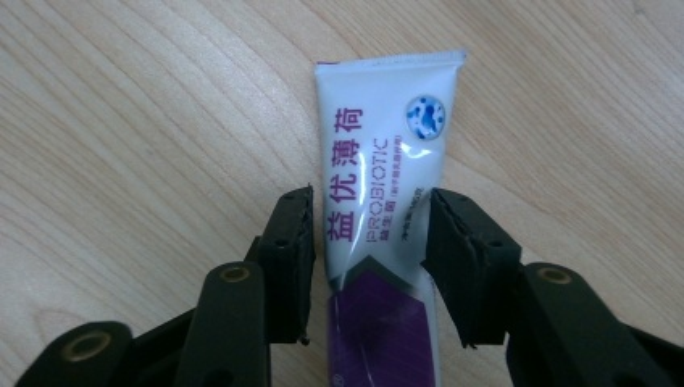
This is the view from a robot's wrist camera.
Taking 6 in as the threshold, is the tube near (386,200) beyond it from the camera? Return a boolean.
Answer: False
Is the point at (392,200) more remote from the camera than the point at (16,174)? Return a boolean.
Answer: False
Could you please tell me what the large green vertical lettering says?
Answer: The large lettering is purple, not green.
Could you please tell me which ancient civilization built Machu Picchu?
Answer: Machu Picchu was built by the Inca civilization.
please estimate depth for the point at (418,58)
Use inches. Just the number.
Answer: 3.8
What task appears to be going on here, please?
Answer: A gripper appears to be grasping or positioning itself around a tube.
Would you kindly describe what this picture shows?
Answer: A white and purple tube with Chinese text and the word "PROBIOTIC" lies between two black gripper fingers on a light wood-grain surface.
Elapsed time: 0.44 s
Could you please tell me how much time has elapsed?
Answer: The elapsed time is 0.44 seconds.
